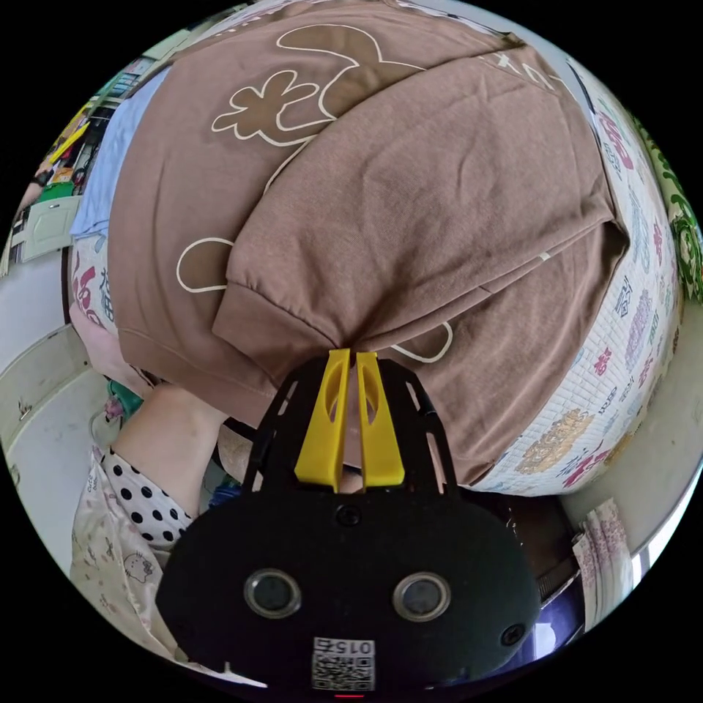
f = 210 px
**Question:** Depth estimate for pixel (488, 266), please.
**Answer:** 17.3 centimetres

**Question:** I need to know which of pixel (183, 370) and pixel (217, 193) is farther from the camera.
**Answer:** pixel (183, 370)

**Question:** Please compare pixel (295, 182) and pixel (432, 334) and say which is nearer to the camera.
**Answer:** pixel (295, 182)

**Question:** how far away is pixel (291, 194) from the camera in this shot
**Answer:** 16.4 centimetres

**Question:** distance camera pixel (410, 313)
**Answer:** 21.0 centimetres

